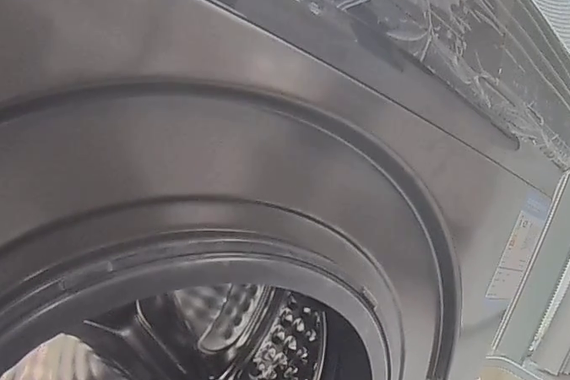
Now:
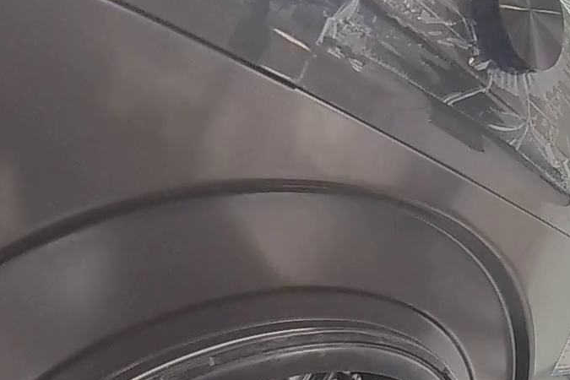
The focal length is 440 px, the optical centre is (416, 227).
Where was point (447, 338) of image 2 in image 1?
[362, 256]
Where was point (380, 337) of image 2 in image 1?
[289, 250]
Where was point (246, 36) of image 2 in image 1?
out of view
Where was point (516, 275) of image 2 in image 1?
[431, 193]
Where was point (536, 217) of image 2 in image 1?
[448, 133]
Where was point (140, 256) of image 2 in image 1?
[39, 156]
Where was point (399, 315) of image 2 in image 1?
[309, 228]
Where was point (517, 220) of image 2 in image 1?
[428, 135]
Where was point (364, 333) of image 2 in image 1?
[271, 243]
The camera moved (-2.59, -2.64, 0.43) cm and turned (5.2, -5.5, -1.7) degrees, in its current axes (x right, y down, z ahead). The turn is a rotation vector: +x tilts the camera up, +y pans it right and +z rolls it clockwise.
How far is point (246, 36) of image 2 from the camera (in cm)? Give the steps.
Match in image 1: out of view, so can't triangulate
Depth ≈ 12.7 cm
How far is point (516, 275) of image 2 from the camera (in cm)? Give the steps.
Match in image 1: (431, 193)
Lens distortion: small
Without the rotation = (431, 193) rotated by (-5.2, 5.5, 1.7) degrees = (474, 234)
Shift in x = 474 − 516 = -42 px
Pixels from centre = 474 − 416 = 58 px
Depth = (focal length × move right − pixels from centre × move ahead) ÷ shift = (440 × (-2.59) − 58 × 0.43) ÷ (-42) = (-1139.6 − 24.94) ÷ (-42) = -1164.54 ÷ (-42) = 27.7 cm
